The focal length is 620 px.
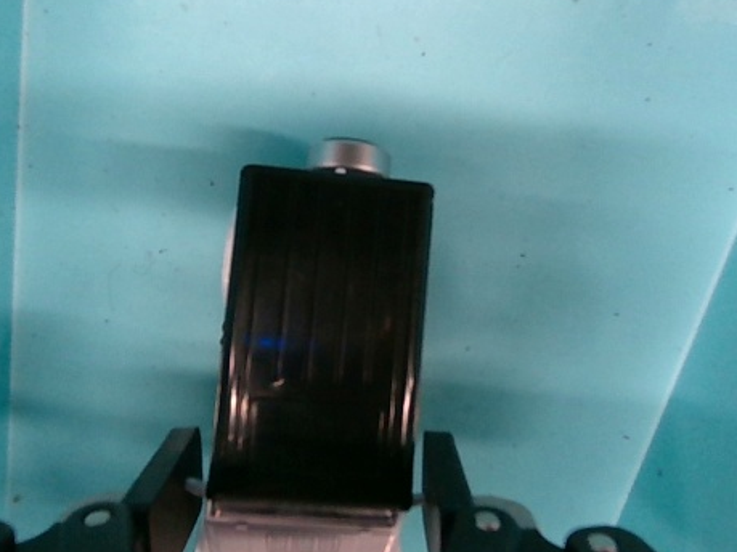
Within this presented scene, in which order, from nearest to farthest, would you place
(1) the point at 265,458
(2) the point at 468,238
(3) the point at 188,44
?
(1) the point at 265,458, (3) the point at 188,44, (2) the point at 468,238

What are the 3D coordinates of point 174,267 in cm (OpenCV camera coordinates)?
(-5.9, -0.3, 18.8)

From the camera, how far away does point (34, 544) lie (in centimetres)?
11.6

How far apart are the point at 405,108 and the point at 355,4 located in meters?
0.031

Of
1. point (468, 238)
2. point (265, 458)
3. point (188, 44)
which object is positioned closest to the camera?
point (265, 458)

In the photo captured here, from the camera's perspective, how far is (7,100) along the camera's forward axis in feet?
0.529

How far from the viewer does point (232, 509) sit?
0.132 m

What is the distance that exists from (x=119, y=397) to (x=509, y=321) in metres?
0.129

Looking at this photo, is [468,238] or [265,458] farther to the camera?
[468,238]

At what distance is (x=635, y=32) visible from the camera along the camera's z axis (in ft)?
0.561

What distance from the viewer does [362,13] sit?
6.49 inches

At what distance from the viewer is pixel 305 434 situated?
132 millimetres

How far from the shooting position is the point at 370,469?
0.133 meters

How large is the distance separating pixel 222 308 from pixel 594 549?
0.126 m

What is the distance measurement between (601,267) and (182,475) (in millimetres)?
137

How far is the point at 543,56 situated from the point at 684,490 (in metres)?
0.144

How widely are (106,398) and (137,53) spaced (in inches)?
4.35

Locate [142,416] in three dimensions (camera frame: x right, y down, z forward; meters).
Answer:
(-0.075, 0.046, 0.207)

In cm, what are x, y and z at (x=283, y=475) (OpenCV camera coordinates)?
(-1.8, 4.1, 13.1)

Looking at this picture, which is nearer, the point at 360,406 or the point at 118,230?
the point at 360,406

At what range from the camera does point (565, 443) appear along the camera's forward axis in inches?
8.73

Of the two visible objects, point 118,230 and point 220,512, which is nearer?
point 220,512

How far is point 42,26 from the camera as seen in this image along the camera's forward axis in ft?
0.527
